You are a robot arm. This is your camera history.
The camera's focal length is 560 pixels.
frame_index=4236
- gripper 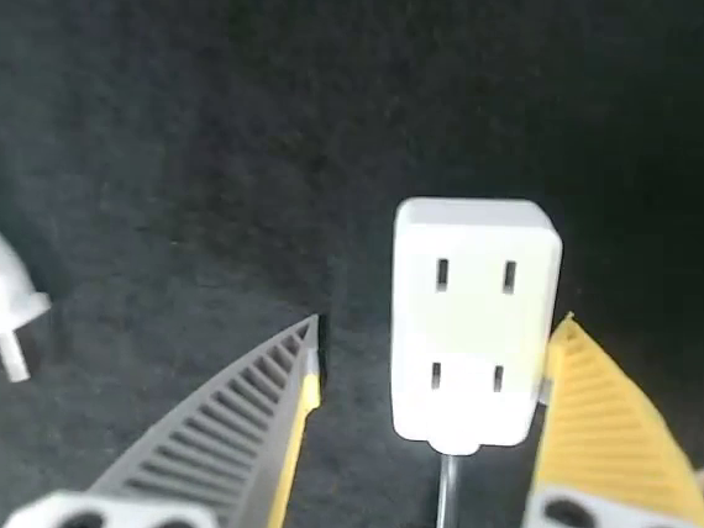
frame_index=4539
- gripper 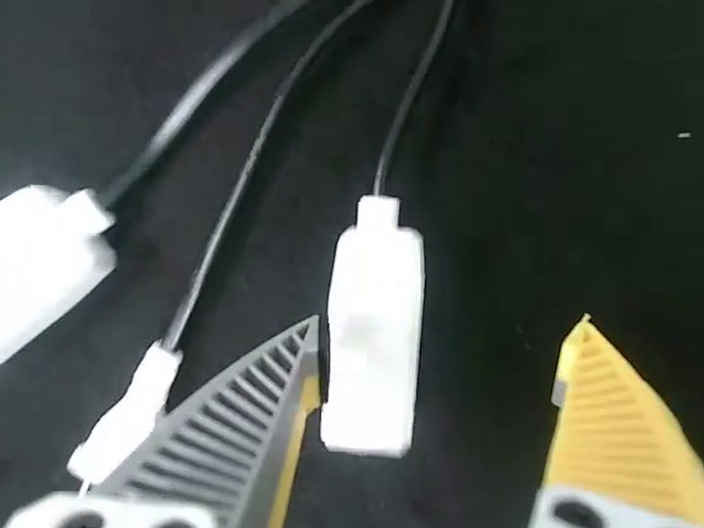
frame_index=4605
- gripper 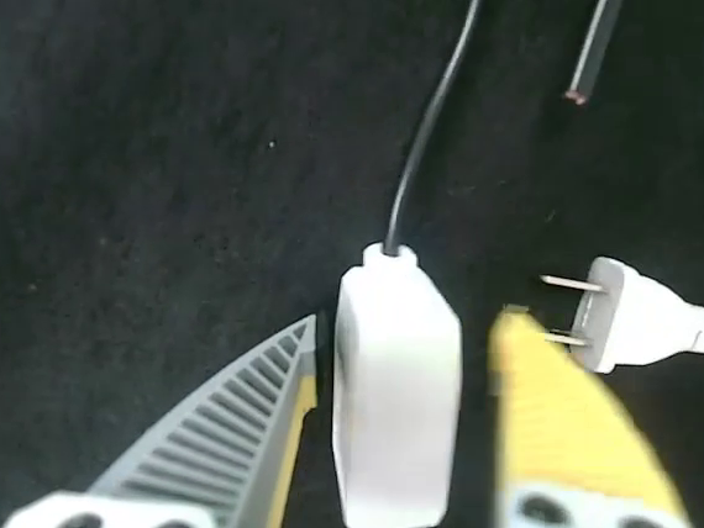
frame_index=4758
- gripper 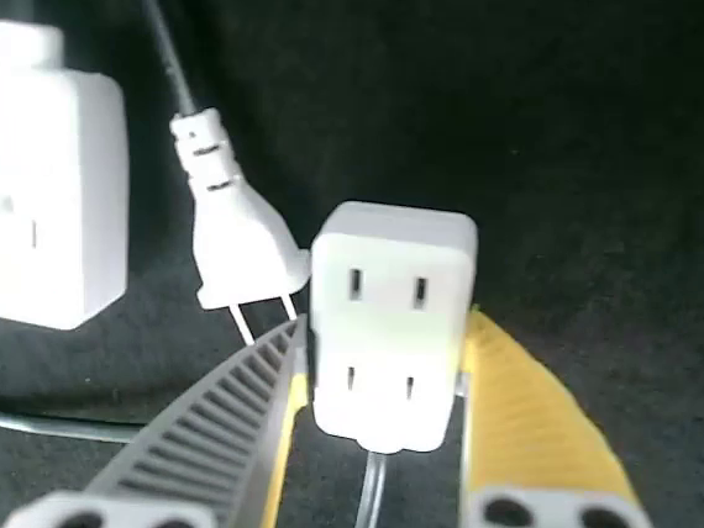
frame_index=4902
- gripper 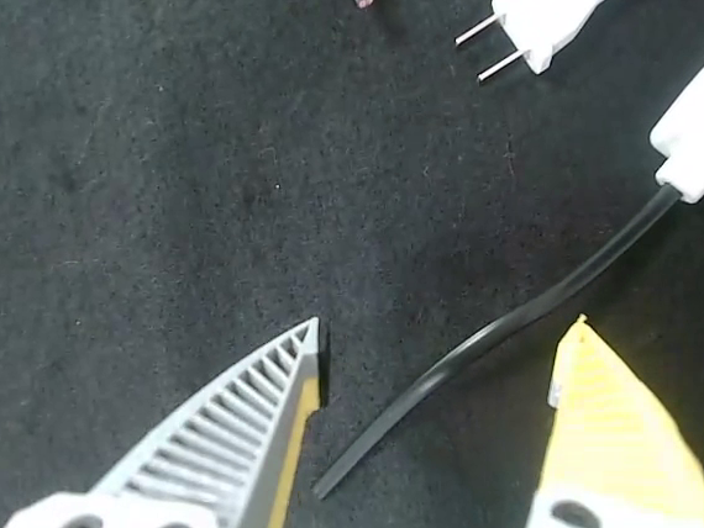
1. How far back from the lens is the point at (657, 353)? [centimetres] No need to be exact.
14
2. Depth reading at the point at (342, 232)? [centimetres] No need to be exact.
16
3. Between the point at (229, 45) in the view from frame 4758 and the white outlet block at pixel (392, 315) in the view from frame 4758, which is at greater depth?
point at (229, 45) in the view from frame 4758
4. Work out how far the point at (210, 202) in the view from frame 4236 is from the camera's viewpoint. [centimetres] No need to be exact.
13
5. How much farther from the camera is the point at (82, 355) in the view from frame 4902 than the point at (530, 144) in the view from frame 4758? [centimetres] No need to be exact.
4
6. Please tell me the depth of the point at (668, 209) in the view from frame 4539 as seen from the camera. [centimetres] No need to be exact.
15
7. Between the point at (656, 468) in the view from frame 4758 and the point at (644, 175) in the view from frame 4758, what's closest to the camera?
point at (644, 175) in the view from frame 4758
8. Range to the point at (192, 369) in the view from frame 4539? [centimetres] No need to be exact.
17
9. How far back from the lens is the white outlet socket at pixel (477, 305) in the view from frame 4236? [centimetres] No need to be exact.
10
